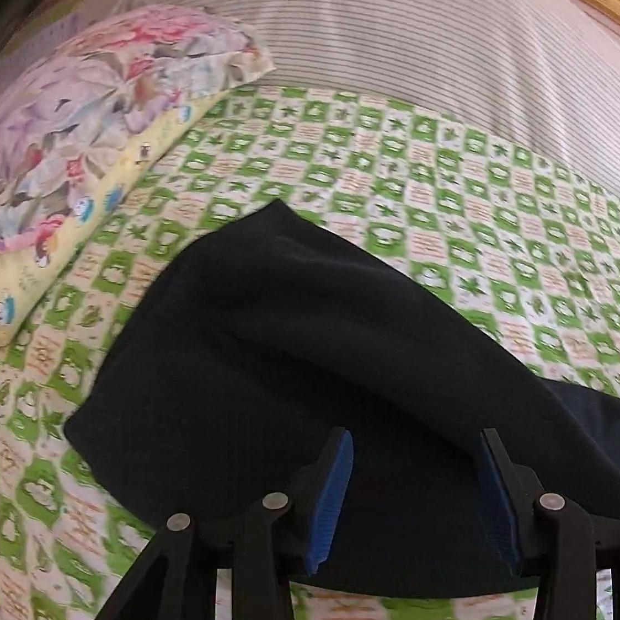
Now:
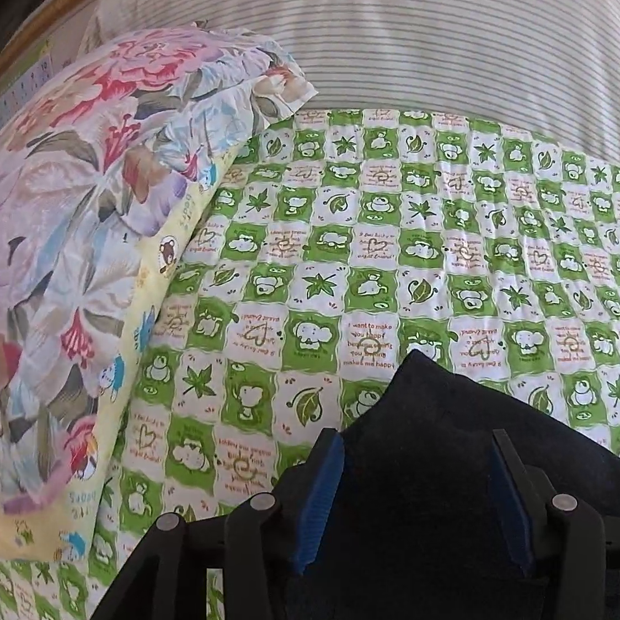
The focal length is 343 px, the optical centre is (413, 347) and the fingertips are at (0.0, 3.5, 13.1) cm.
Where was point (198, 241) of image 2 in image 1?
[166, 159]
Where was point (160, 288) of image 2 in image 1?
[132, 175]
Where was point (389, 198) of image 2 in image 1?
[309, 146]
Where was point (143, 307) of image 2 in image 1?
[117, 180]
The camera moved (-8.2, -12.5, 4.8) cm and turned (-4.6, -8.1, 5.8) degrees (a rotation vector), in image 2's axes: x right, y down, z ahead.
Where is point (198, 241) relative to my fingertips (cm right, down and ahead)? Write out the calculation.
Match in image 1: (166, 159)
Lens distortion: too large to triangulate
Depth ≈ 25.6 cm
Right of the camera ≈ -19.4 cm
Down from the camera ≈ -9.6 cm
From the fingertips = (right, down, depth) - fingertips = (-19.4, -9.6, 25.6) - (0.0, 3.5, 13.1) = (-19.4, -13.1, 12.5) cm
Would closing now pinch that exact spot? no
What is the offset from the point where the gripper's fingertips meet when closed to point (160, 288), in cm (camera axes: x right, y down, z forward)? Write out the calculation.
Match in image 1: (132, 175)
Lens distortion: too large to triangulate
Depth ≈ 21.1 cm
Right of the camera ≈ -19.7 cm
Down from the camera ≈ -4.6 cm
From the fingertips = (right, down, depth) - fingertips = (-19.7, -4.6, 21.1) - (0.0, 3.5, 13.1) = (-19.7, -8.1, 8.0) cm
Would closing now pinch that exact spot? no
